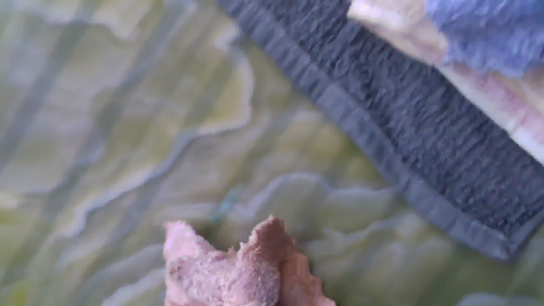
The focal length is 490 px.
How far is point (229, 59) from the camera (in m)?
0.262
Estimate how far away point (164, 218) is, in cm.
27.5
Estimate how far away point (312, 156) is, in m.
0.264
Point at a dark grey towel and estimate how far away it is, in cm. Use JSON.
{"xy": [469, 180], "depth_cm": 25.2}
